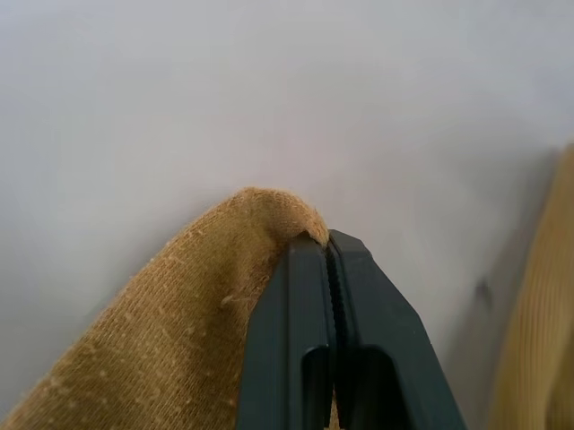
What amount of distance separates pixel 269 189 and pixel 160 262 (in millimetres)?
34

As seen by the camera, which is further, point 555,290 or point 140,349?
point 555,290

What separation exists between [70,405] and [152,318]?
0.069 feet

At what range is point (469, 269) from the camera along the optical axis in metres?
0.109

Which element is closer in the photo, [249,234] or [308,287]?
[308,287]

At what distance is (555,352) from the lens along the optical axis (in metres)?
0.092

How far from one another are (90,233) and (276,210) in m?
0.049

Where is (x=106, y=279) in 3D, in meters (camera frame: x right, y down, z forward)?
(-0.044, 0.015, 0.085)

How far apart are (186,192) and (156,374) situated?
0.160 ft

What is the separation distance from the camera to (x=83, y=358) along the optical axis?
71 mm

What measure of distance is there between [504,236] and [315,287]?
0.084 meters

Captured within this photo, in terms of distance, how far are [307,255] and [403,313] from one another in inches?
0.90

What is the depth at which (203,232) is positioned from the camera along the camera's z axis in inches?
3.48

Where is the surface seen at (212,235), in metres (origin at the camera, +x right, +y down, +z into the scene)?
(-0.019, 0.005, 0.090)

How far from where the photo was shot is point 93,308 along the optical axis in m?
0.080

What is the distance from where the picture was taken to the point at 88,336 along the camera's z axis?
72mm

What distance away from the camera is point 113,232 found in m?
0.093

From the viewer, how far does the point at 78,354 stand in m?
0.071

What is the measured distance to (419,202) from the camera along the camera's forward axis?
118mm

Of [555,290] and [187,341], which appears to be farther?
[555,290]

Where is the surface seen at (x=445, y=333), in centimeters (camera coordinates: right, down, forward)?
(4.4, 3.2, 9.7)
